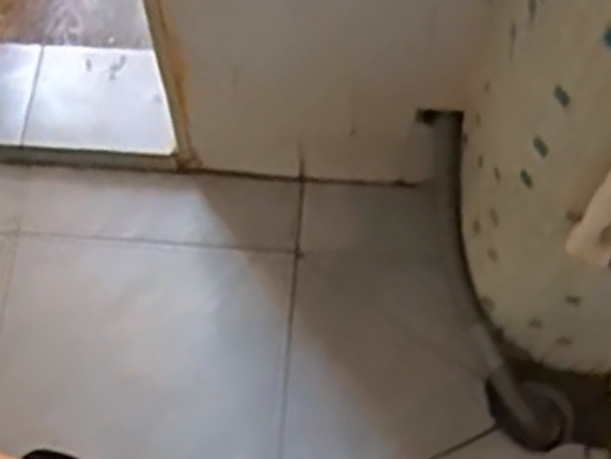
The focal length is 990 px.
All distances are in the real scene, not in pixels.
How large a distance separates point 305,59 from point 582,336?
1.619ft

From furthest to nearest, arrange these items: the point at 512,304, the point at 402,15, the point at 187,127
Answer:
1. the point at 187,127
2. the point at 512,304
3. the point at 402,15

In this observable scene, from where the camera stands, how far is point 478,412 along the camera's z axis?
1.314 m

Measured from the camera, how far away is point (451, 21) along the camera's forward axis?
1.106 metres

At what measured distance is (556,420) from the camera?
140.2 cm

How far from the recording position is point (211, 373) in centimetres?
137.5

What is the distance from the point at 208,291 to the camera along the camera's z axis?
4.624 ft

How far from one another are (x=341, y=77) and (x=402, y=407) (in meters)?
0.447

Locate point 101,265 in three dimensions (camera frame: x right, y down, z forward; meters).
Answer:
(-0.293, 0.051, 1.416)

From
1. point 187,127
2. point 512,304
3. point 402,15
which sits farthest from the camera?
point 187,127

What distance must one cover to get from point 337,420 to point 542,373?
31.2cm

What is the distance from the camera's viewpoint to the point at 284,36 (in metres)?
1.203

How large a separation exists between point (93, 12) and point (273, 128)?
51.0 centimetres

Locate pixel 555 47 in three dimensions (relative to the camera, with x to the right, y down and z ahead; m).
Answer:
(0.219, -0.159, 0.893)

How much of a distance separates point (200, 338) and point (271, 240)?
0.172 meters

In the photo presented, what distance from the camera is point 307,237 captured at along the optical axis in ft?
4.657

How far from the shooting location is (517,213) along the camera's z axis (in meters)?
1.119

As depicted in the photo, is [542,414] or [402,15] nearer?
[402,15]

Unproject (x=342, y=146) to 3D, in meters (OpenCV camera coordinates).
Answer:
(0.051, -0.113, 1.380)

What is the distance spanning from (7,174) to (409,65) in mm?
621

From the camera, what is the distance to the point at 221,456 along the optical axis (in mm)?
1323

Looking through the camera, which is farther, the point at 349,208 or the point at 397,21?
the point at 349,208

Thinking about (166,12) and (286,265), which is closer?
(166,12)
